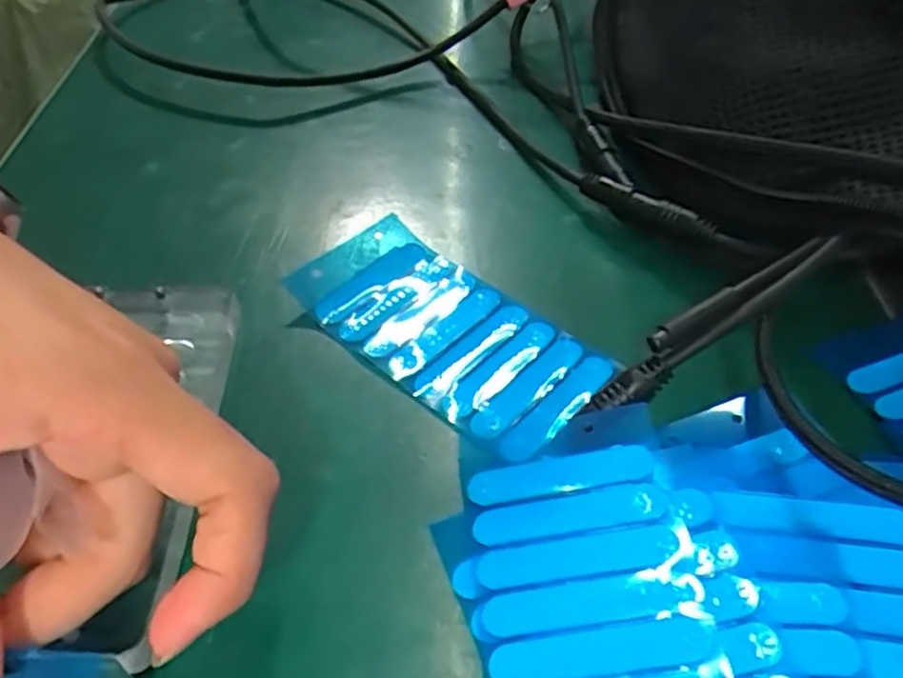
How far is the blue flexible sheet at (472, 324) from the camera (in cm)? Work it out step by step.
Opposite edges: (316, 257), (569, 424)
True size ≈ 10.4 cm
Apparent size = √((569 − 316)² + (424 − 257)²) = 303 px
Focal length ≈ 730 px
Depth = focal length × true size / apparent size = 730 × 10.4 / 303 = 25.1 cm
